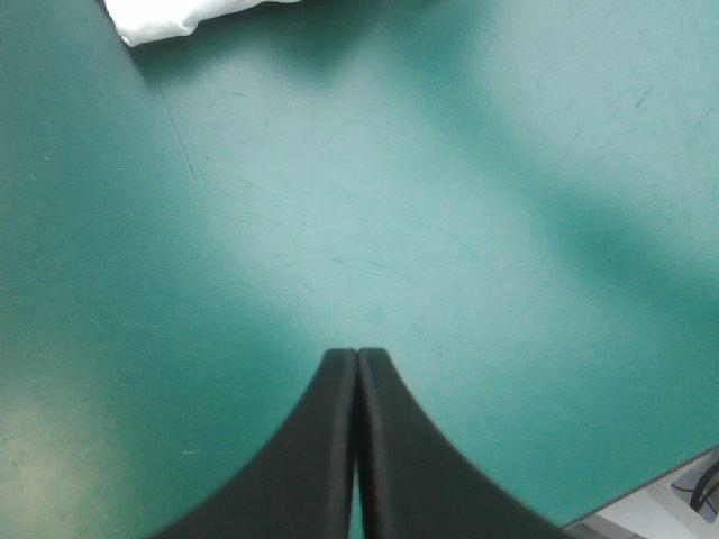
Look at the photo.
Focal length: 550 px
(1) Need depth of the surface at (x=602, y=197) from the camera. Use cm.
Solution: 35.7 centimeters
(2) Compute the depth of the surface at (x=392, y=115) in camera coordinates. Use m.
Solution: 0.350 meters
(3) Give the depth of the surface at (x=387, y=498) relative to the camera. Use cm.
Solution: 6.6 centimeters
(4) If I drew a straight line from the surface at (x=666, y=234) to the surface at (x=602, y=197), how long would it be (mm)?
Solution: 47 millimeters
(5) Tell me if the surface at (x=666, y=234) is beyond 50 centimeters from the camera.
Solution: no
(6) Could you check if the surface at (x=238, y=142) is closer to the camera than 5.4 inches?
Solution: no
